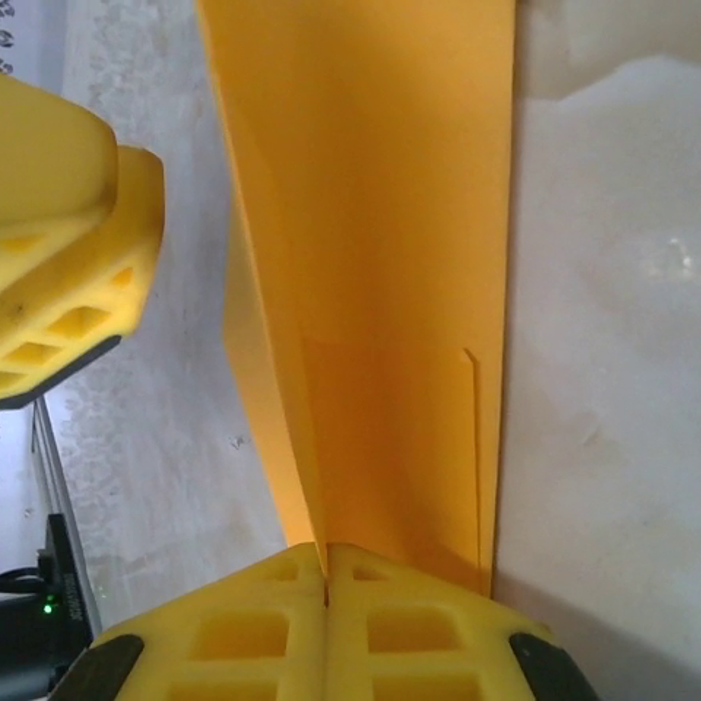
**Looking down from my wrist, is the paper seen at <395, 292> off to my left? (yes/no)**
No

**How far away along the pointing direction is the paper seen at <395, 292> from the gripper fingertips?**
26 mm

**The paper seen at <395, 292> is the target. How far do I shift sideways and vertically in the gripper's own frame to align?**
12 mm right and 39 mm up

